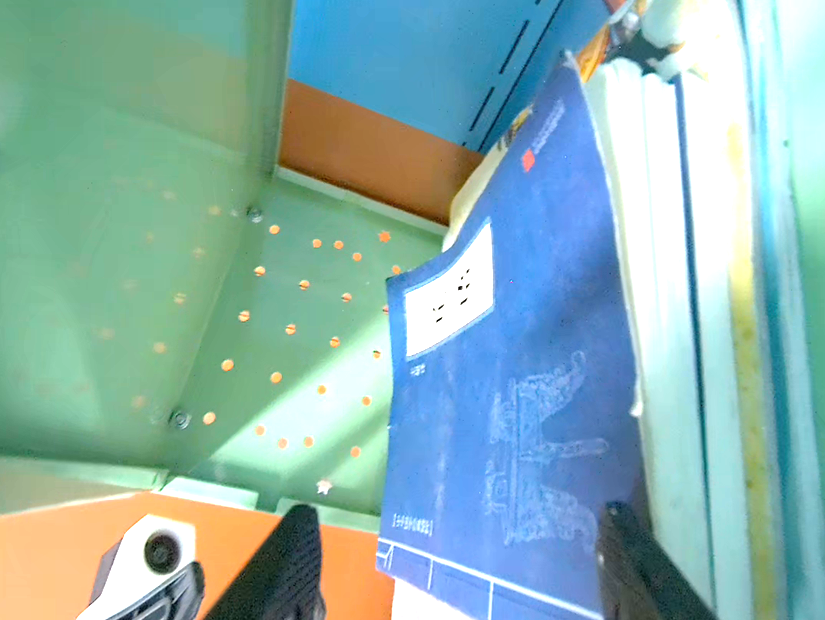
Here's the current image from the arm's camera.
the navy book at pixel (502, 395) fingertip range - 2.7 inches
